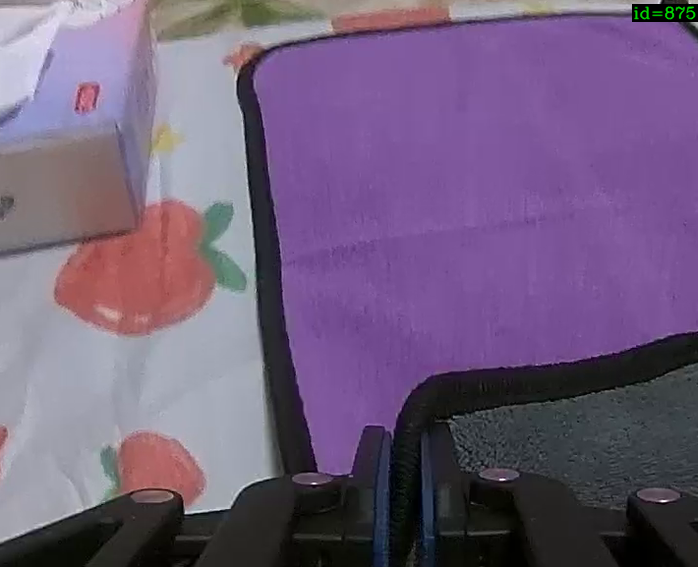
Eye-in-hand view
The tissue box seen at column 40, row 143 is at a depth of 27.2 cm.
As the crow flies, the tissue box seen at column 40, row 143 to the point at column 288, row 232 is 10.9 cm.
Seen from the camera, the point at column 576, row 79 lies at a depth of 37.7 cm.
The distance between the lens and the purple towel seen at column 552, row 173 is 31.7 cm.
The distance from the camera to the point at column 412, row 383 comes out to 24.0 cm.
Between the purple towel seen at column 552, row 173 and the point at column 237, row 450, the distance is 18.6 cm.
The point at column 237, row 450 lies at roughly 22.7 cm from the camera.
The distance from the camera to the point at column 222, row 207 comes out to 31.7 cm.
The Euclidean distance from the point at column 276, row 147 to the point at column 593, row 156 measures 14.9 cm.
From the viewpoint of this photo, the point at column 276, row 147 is 34.1 cm away.
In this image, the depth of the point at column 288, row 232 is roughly 29.8 cm.
